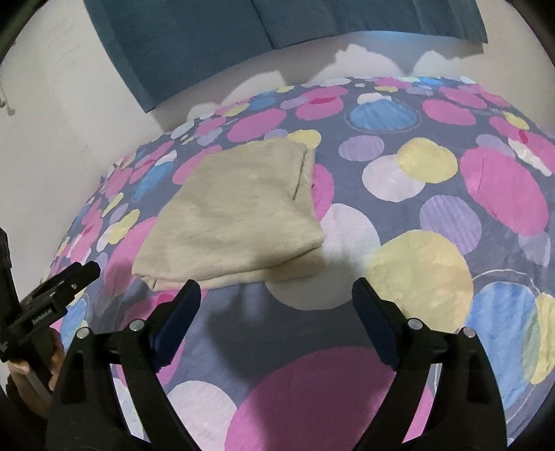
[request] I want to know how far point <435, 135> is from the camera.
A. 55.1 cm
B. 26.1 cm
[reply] B
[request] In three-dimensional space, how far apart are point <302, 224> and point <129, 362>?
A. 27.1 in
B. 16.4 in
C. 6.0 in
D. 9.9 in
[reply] C
